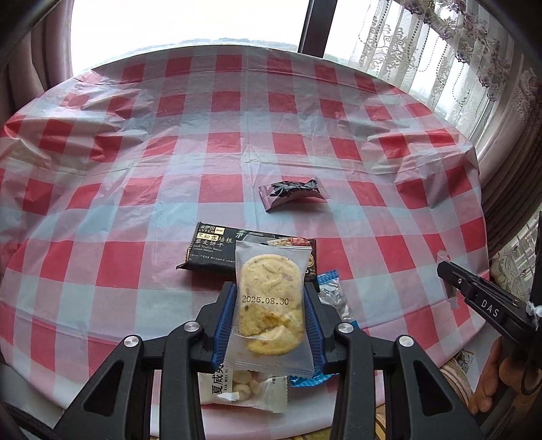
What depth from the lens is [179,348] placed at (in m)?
0.062

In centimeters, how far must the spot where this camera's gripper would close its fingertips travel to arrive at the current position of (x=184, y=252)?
11.1

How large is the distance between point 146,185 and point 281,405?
29.3 centimetres

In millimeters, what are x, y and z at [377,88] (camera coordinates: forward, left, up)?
(386, -286, 377)

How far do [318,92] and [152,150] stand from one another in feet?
1.177

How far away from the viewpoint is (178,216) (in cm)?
22.6

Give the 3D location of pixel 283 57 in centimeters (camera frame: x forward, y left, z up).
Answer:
(34.9, -3.7, 40.4)

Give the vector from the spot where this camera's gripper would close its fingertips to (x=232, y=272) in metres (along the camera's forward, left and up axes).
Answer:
(0.048, 0.030, 0.001)

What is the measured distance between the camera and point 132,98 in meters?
0.296

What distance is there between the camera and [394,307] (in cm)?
19.6

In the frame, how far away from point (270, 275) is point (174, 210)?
0.167 meters

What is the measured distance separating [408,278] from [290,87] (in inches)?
16.36

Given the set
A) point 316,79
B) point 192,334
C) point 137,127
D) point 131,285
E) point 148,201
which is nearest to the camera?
point 192,334

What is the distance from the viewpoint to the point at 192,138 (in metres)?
0.316

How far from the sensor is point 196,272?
19.1cm

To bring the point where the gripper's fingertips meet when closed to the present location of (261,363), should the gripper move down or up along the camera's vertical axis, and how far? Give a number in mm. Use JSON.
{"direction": "down", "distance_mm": 32}

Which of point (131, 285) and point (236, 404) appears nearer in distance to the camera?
point (236, 404)

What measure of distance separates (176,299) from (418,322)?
0.270 m

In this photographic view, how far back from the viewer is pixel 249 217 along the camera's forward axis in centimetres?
24.0

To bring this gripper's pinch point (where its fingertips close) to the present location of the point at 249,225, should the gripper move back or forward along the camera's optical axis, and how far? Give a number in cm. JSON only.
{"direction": "forward", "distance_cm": 10.3}

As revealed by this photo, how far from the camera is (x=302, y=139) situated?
1.135 ft

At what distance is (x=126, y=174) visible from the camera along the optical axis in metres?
0.255

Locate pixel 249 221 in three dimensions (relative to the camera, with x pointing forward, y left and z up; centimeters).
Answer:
(23.6, 2.1, 1.4)

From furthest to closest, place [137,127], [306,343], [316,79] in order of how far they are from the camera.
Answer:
[316,79] → [137,127] → [306,343]

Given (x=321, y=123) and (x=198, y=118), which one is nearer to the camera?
(x=198, y=118)

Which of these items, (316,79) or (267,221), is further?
(316,79)

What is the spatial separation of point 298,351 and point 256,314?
3.0 cm
